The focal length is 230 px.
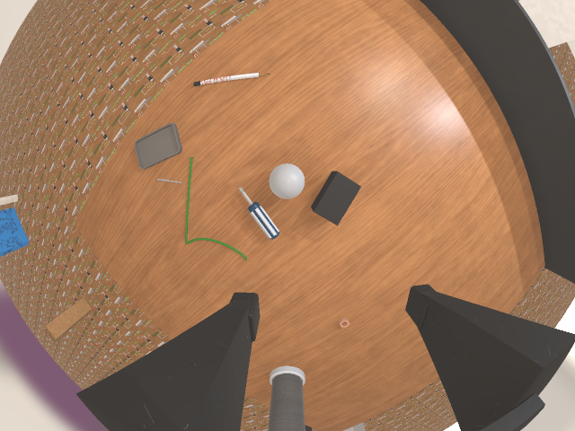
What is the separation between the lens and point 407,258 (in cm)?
42.1

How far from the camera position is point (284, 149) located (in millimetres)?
383

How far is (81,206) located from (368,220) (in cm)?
189.9

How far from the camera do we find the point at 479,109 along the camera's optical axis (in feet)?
1.15

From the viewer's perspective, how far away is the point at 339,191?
13.71 inches

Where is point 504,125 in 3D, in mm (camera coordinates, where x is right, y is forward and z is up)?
(528, 353, 220)

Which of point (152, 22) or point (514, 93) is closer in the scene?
point (514, 93)

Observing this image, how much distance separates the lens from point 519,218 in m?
0.40

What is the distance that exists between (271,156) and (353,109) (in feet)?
0.55

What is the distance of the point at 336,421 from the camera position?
547 mm

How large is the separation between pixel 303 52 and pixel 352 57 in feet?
0.30

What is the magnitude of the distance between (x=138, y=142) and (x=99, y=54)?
1.67 m

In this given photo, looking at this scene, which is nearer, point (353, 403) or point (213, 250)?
point (213, 250)

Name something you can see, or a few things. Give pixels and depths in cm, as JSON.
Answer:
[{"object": "tray", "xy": [158, 145], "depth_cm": 38.0}, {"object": "ball", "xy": [287, 180], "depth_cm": 33.8}, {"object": "box", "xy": [335, 197], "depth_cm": 35.0}, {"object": "pencil", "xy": [229, 78], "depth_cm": 35.0}, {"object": "nut", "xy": [342, 321], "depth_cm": 44.0}, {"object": "screwdriver", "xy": [261, 217], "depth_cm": 38.4}]

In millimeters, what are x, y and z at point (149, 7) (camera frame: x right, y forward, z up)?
(-983, 949, 1483)

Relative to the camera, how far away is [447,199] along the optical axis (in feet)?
1.30

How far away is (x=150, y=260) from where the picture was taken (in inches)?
16.96
